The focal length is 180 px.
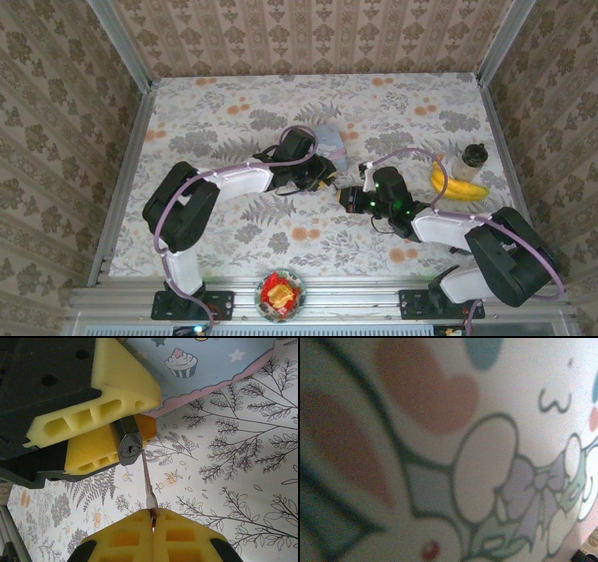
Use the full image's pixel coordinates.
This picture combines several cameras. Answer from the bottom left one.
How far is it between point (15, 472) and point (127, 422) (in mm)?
65

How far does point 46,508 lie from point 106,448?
0.318 metres

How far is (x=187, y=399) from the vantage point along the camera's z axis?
0.125m

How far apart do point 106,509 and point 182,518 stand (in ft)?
0.526

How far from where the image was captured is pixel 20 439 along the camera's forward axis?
70mm

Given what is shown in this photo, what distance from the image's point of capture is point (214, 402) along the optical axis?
15.2cm

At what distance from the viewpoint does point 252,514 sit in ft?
0.381

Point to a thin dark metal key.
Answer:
[148,485]

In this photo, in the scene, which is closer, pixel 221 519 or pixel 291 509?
pixel 291 509

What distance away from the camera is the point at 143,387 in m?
0.084

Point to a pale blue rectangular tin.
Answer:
(210,370)

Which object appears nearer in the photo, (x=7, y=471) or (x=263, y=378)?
(x=7, y=471)

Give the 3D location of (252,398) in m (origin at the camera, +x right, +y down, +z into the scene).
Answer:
(0.076, -0.038, 0.131)

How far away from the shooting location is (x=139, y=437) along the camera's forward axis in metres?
0.091

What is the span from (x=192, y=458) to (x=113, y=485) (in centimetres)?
10.9

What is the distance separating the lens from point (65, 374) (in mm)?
66

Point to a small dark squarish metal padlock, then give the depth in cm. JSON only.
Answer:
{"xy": [129, 442], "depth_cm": 9.1}

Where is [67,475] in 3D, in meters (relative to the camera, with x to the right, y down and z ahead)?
(-0.050, 0.016, 0.112)

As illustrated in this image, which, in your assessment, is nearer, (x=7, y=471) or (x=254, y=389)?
(x=7, y=471)

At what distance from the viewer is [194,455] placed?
15.4 cm
